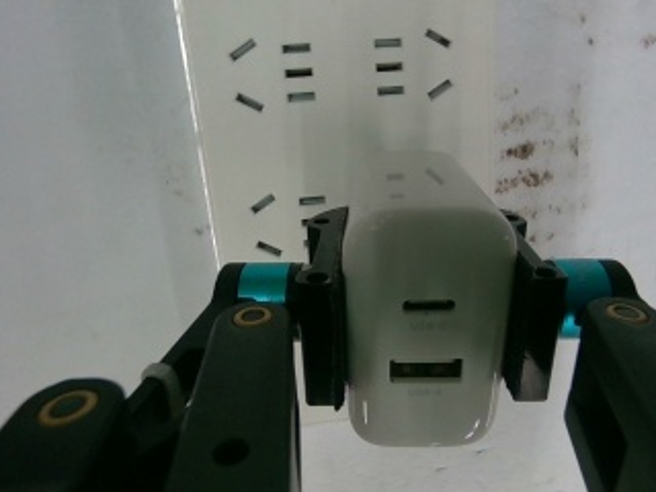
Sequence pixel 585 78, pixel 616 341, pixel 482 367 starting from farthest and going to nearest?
pixel 585 78, pixel 482 367, pixel 616 341

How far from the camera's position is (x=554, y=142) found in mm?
156

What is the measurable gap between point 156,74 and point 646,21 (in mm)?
168

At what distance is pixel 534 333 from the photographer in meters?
0.080

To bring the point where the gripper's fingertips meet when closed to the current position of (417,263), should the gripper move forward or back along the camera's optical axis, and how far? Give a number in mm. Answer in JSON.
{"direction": "back", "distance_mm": 30}

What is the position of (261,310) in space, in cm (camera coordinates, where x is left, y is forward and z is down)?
(1.1, 7.9, 1.1)

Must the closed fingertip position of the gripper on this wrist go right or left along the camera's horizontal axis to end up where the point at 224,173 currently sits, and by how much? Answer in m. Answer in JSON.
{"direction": "left", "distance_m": 0.048}

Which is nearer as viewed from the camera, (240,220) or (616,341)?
(616,341)

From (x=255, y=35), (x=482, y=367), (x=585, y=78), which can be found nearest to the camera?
(x=482, y=367)

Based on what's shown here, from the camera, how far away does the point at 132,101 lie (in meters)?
0.150

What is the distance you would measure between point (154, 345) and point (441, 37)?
0.144 metres

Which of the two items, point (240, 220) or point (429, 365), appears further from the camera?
point (240, 220)

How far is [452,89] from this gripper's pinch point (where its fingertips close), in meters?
0.057

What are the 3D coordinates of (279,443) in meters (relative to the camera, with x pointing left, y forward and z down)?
(0.005, 0.052, 0.023)

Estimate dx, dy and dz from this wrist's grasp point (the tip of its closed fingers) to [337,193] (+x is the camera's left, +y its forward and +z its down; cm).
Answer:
(1.6, 1.9, -2.4)

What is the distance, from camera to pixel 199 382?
6.2 cm

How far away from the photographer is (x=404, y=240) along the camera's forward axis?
0.079 meters

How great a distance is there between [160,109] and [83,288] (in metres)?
0.069

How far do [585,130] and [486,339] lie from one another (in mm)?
112

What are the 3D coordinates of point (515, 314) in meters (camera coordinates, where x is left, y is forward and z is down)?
(-0.037, 0.084, 0.013)

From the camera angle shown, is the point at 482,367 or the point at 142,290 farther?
the point at 142,290

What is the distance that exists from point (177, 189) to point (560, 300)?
12.7cm

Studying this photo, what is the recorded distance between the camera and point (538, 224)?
0.535 feet

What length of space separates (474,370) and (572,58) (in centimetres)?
12.3

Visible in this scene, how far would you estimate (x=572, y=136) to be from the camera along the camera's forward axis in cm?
15.5

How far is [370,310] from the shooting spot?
0.279 ft

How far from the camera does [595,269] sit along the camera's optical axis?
0.280ft
